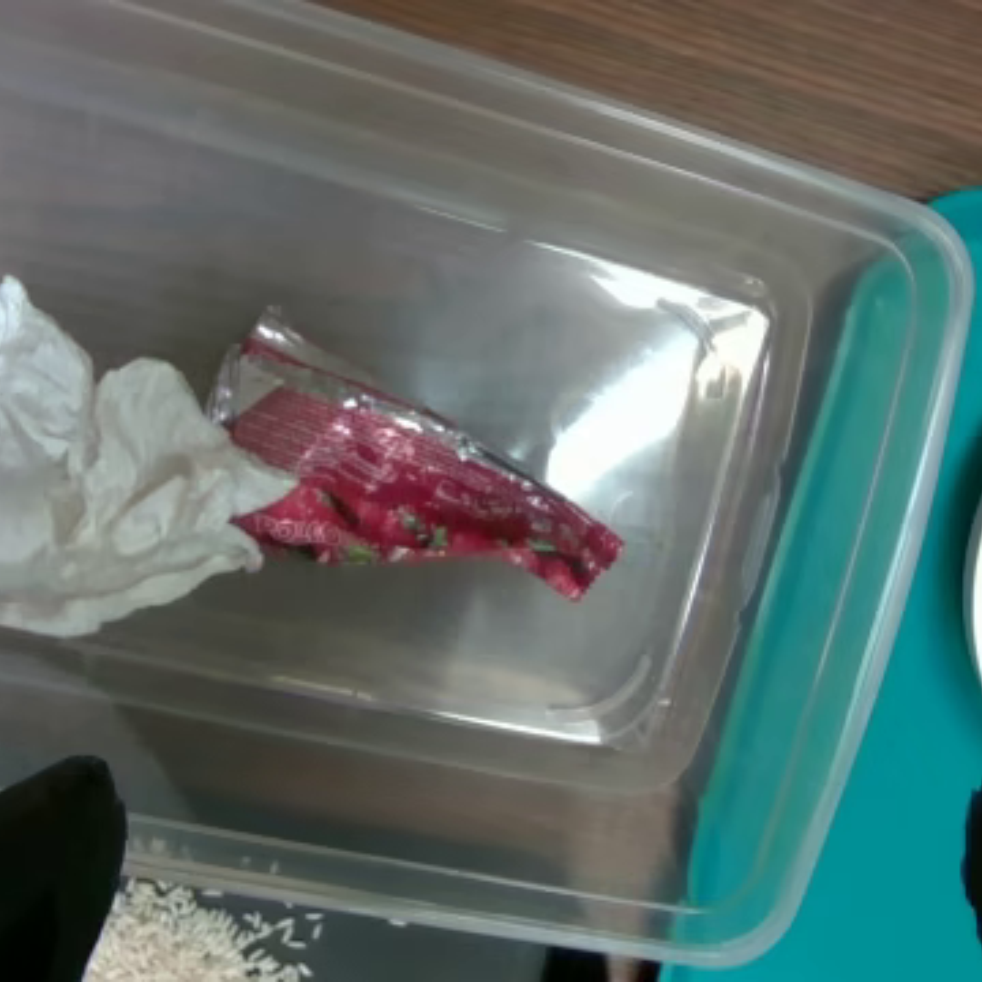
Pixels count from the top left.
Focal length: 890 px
the red wrapper seen at (x=410, y=495) ahead of fingertips along the approach axis = 162 millimetres
the white tissue seen at (x=118, y=481) ahead of fingertips along the approach axis = 145 millimetres
the red wrapper seen at (x=410, y=495) left/right of gripper = left
sideways move to the white tissue seen at (x=118, y=481) = left 116 millimetres
